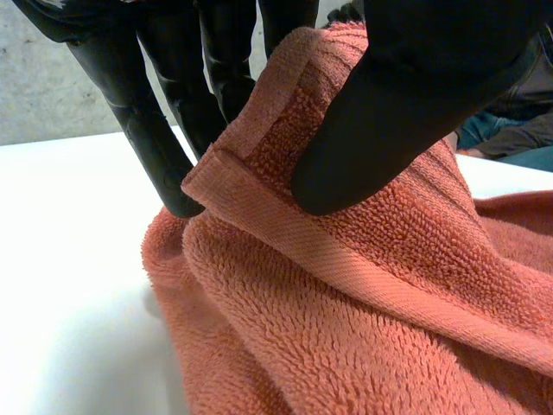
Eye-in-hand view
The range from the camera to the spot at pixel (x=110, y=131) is 702 millimeters.
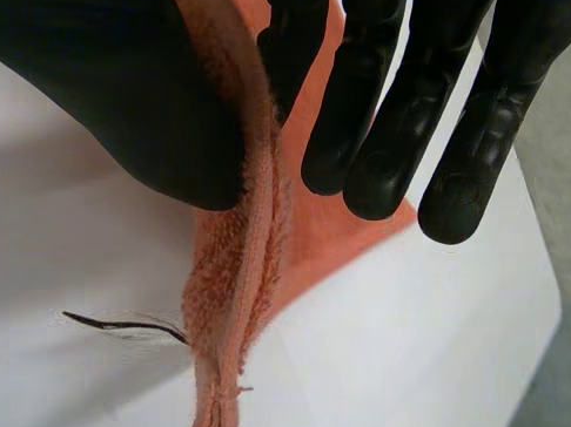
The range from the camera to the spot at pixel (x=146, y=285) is 239 millimeters.
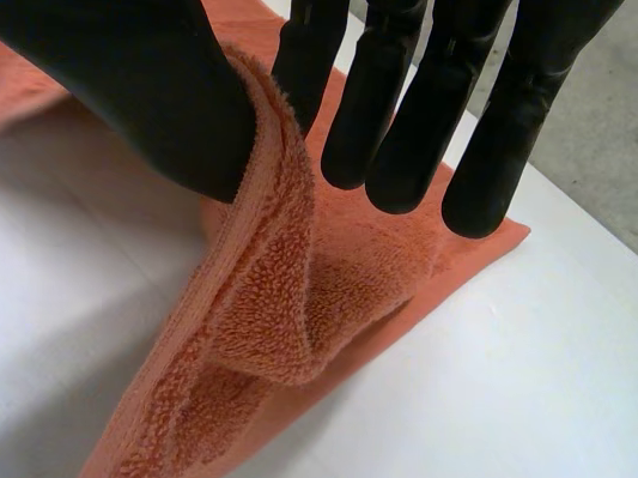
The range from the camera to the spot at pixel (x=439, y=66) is 125 millimeters.
